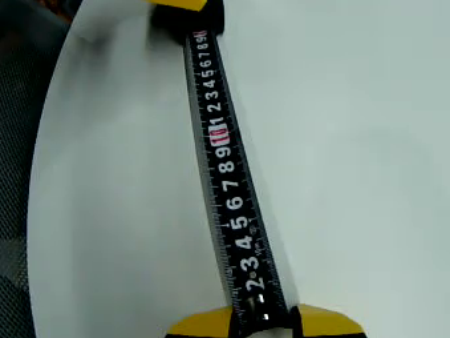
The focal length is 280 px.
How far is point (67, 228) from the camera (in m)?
0.146
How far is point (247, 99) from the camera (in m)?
0.177
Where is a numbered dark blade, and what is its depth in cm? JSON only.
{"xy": [243, 252], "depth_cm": 12.2}
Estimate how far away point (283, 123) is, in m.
0.169
